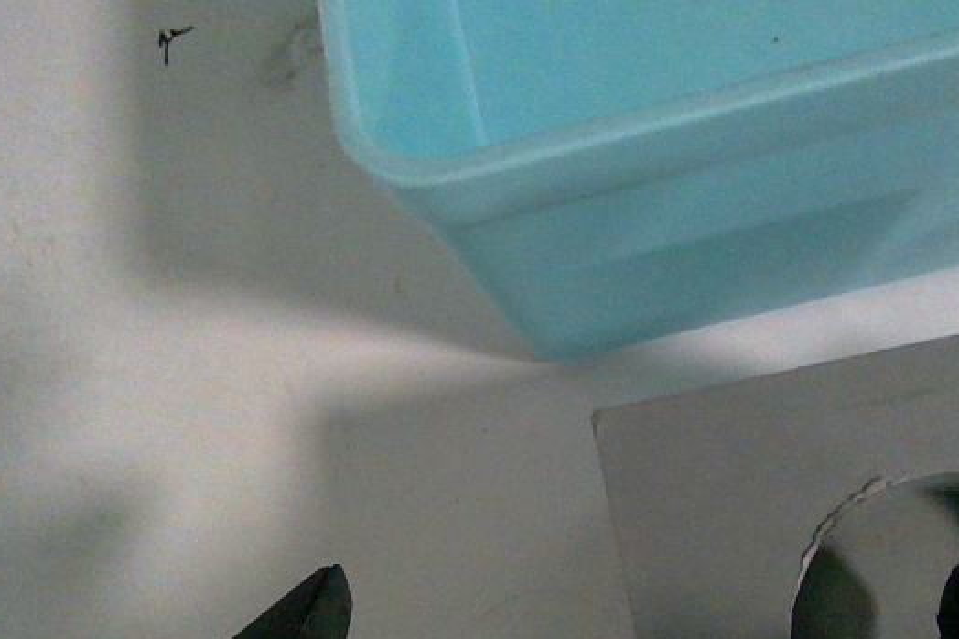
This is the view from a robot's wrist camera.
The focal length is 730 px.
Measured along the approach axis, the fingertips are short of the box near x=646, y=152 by twenty-six millimetres.
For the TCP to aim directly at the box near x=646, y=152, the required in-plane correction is two millimetres to the right and fifty-one millimetres up.
